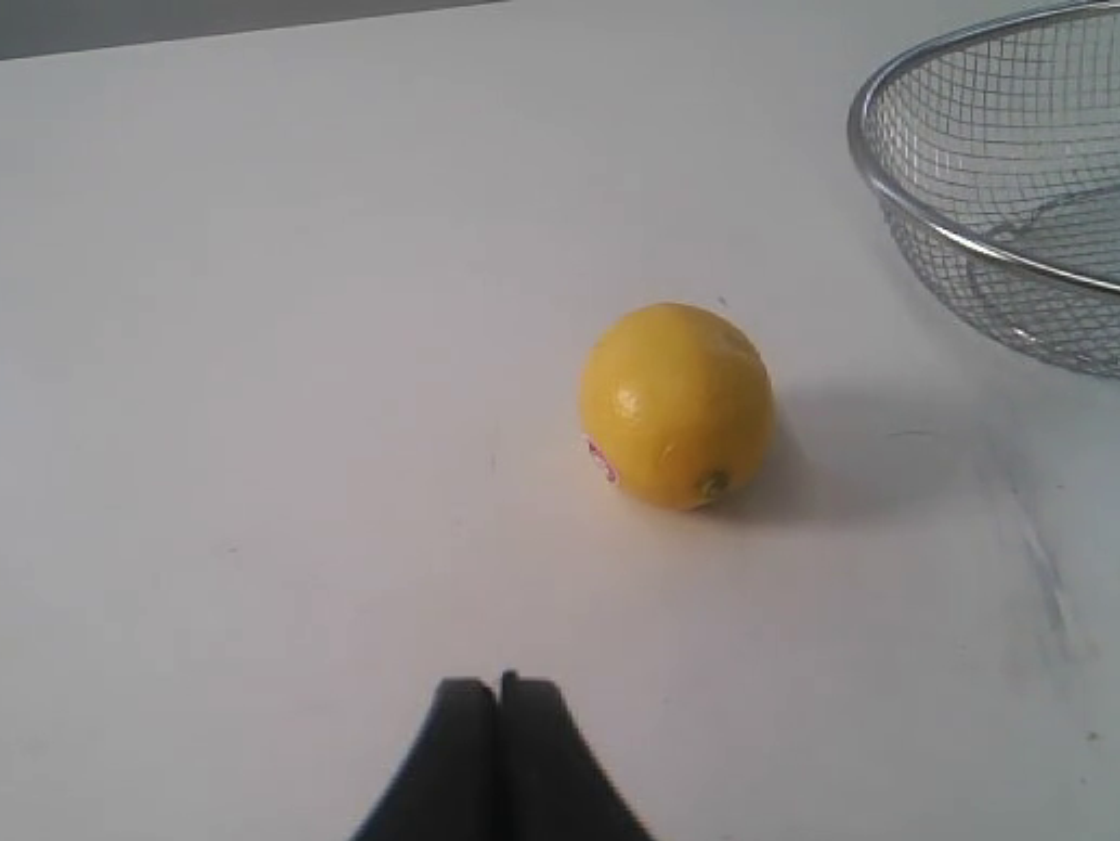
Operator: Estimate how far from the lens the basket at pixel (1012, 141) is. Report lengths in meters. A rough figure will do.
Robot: ~0.44 meters
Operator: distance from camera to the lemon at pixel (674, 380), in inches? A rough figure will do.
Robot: ~11 inches
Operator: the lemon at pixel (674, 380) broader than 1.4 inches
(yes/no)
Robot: yes
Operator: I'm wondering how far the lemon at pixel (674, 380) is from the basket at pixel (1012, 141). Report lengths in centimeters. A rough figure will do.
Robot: ~25 centimeters
